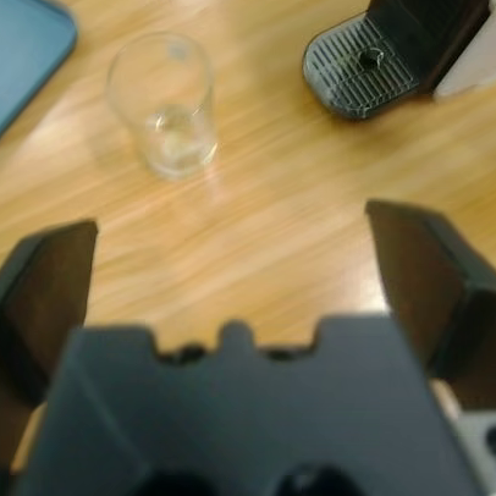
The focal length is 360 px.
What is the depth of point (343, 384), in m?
0.049
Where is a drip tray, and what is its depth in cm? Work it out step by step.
Position in the image: (354, 71)
Endpoints: (324, 32), (383, 107)
Size in the image = √((383 − 324)² + (107 − 32)²) = 95 px
Physical size ≈ 8.4 cm
Depth = focal length × physical size ÷ size in the image = 360 × 8.4 ÷ 95 = 31.8 cm
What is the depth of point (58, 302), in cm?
9.5
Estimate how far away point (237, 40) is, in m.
0.342
